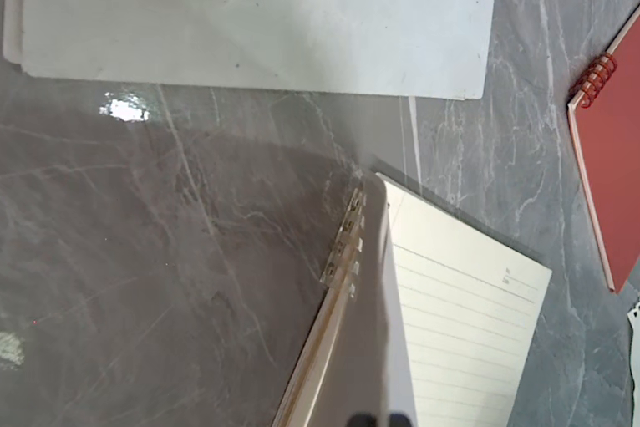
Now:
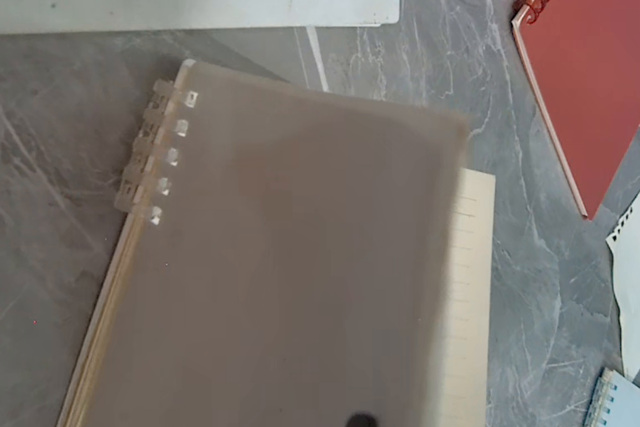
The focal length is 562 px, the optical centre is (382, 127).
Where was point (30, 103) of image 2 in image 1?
[203, 143]
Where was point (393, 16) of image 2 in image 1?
[478, 93]
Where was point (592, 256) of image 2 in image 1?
[615, 329]
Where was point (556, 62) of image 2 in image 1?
[600, 143]
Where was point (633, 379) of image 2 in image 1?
out of view
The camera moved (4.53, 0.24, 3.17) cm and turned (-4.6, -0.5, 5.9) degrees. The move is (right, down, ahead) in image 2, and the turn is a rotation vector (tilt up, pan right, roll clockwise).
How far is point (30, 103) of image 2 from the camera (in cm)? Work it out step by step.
Same point in image 1: (203, 143)
Lens distortion: small
Without the rotation = (203, 143) rotated by (4.6, 0.5, -5.9) degrees = (209, 116)
Shift in x = 209 − 30 = 179 px
Pixels from centre = 209 − 382 = -173 px
Depth = (focal length × move right − pixels from centre × move ahead) / shift = (562 × 4.53 − (-173) × 3.17) / 179 = (2545.86 − (-548.41)) / 179 = 3094.27 / 179 = 17.3 cm
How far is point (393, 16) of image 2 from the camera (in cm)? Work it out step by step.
Same point in image 1: (478, 93)
Lens distortion: small, but non-square pixels can throw off triangulation
Estimated depth ≈ 26.6 cm
